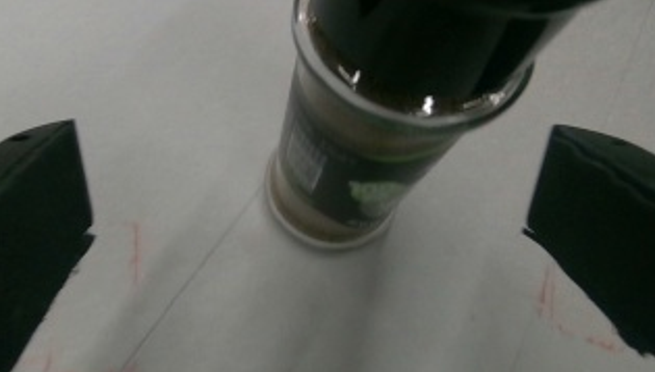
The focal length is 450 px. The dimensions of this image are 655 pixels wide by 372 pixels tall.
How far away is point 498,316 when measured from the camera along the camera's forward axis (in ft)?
0.46

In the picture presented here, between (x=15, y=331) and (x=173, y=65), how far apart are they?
11.6 cm

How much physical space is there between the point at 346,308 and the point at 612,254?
74 mm

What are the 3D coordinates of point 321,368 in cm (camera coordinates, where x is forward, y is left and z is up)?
(12.5, 0.2, -5.1)

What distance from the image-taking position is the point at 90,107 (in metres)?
0.14

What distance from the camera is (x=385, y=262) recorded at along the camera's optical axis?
0.14 meters

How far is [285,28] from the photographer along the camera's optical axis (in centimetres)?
17.4

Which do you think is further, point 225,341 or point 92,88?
point 92,88

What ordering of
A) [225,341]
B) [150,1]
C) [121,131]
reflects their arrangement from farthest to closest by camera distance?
[150,1] > [121,131] > [225,341]

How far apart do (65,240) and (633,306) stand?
9.2cm

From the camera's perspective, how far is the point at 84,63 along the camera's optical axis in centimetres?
15.2

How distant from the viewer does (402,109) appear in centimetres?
7.7

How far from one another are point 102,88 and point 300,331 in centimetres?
10.5

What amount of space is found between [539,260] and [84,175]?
0.447ft

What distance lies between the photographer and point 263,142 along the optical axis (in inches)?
5.96

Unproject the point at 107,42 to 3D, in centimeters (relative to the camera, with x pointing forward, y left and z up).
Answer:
(15.7, 8.1, 5.3)

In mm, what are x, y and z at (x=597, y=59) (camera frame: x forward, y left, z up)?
(196, -110, 52)

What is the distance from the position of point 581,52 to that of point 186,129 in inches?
6.42

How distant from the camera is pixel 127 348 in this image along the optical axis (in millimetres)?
118

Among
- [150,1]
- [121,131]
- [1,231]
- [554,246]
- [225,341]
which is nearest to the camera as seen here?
[1,231]

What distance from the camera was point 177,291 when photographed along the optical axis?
0.13 metres

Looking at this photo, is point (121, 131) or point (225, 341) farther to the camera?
point (121, 131)

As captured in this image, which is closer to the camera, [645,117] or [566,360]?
[566,360]
